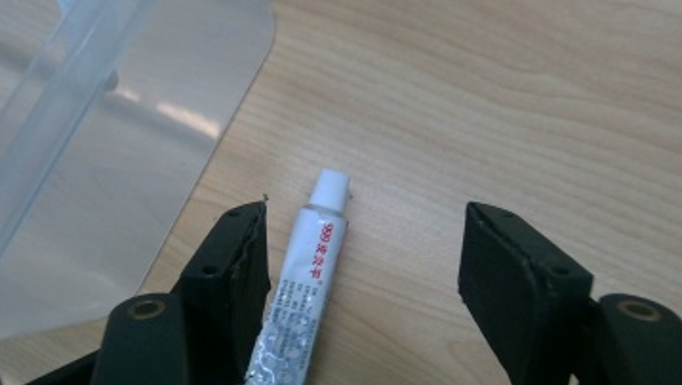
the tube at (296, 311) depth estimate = 15.9 centimeters
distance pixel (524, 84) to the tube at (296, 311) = 14.4 centimeters
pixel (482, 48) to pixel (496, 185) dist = 6.6 centimeters
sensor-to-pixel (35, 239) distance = 18.2 centimeters
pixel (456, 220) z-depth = 18.2 centimeters
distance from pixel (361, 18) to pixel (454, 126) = 7.0 centimeters
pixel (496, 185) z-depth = 18.5 centimeters
